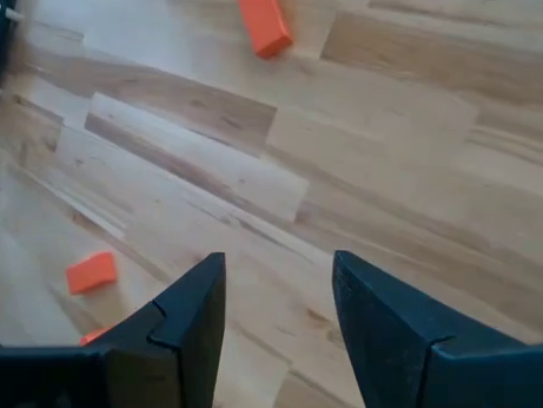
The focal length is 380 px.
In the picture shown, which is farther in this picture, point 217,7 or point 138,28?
point 138,28

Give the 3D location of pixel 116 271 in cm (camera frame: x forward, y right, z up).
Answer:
(38.8, -16.2, -7.1)

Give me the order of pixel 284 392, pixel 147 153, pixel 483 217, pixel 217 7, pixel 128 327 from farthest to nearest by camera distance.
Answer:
pixel 147 153 → pixel 217 7 → pixel 284 392 → pixel 483 217 → pixel 128 327

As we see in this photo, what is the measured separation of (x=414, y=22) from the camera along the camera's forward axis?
26.6 centimetres

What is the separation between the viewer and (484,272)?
9.46 inches

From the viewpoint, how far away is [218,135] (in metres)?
0.337

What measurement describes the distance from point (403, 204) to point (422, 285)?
54 millimetres

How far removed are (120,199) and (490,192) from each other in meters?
0.327

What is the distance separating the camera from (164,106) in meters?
0.368

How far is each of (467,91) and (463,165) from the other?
47 mm

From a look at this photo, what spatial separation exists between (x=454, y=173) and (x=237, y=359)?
217mm

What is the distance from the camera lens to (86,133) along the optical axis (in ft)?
1.380

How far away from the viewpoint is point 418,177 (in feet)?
0.854

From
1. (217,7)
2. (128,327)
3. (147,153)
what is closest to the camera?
(128,327)

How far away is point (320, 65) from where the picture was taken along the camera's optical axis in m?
0.296

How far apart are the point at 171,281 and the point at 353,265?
287mm

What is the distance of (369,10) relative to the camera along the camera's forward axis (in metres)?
0.281

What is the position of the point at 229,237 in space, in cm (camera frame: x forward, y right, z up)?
(32.6, -3.7, -2.9)

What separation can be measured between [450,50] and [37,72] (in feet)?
1.575

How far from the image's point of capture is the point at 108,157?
1.319 feet

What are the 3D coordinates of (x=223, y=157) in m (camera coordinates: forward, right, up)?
(0.333, -0.043, 0.041)

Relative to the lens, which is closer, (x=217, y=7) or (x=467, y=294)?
(x=467, y=294)
